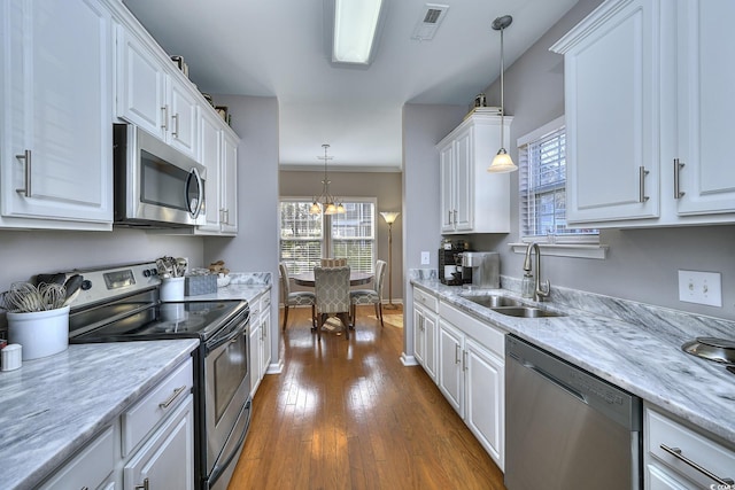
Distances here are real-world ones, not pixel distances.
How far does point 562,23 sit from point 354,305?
3801 mm

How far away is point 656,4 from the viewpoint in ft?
3.69

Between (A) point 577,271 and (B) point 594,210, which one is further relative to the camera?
(A) point 577,271

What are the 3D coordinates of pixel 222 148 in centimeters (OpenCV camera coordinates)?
(-122, -81, 267)

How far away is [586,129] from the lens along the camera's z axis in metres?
1.45

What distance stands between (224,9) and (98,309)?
1.86 m

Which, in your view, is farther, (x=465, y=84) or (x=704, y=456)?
(x=465, y=84)

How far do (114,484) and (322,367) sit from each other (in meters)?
2.48

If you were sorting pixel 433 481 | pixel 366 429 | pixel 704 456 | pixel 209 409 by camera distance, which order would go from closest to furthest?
1. pixel 704 456
2. pixel 209 409
3. pixel 433 481
4. pixel 366 429

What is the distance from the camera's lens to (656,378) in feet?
3.07

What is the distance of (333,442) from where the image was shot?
2.04 metres

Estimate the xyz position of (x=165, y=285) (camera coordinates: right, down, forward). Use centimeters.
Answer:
(-137, 27, 215)

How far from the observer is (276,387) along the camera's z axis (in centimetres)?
281

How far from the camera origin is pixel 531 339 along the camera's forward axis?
53.4 inches

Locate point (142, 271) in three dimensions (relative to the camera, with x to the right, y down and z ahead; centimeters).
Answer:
(-141, 17, 200)

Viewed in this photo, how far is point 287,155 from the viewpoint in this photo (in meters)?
5.43

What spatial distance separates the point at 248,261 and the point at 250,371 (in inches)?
44.9

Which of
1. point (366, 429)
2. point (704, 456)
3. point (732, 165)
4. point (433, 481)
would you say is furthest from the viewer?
point (366, 429)

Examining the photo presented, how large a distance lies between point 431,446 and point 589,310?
4.13ft

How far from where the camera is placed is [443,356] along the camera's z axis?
2438mm

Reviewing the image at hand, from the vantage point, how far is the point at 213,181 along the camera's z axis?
8.12 ft

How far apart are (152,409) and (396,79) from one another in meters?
2.86

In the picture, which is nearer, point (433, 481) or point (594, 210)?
point (594, 210)
